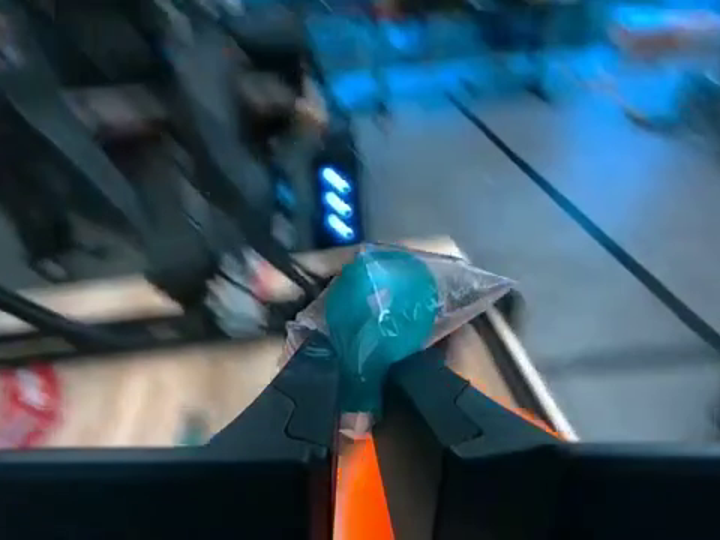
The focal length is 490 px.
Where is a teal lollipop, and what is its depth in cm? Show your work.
Location: (383, 306)
Edges: (382, 251), (382, 384)
Size in the image = 384 - 251 = 133 px
True size ≈ 2.6 cm
Depth = focal length × true size / size in the image = 490 × 2.6 / 133 = 9.6 cm
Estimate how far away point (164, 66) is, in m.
0.202
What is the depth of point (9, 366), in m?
0.664
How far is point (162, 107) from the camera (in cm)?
20.2
